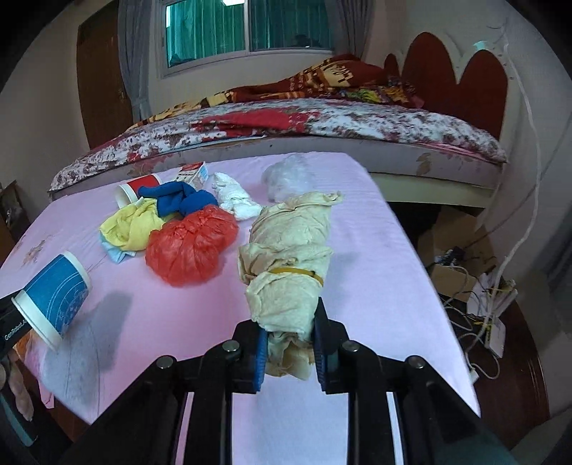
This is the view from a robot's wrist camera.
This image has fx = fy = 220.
[INFO] closer one (the red bag seen at column 190, row 247, pixel column 255, row 415): pixel column 255, row 415
[INFO] pixel column 319, row 346 camera range: 8.0 cm
[INFO] the pink desk seen at column 375, row 250 observed depth: 22.8 cm
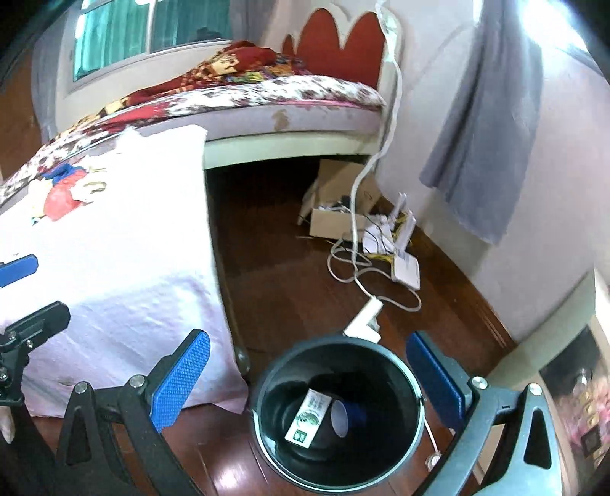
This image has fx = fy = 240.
[INFO] closer one (pixel column 291, row 199, pixel column 201, row 252): pixel column 201, row 252
[INFO] the power strip seen at column 366, row 316 camera range: 57.7 cm
[INFO] the white router seen at column 406, row 267 observed depth: 75.0 cm
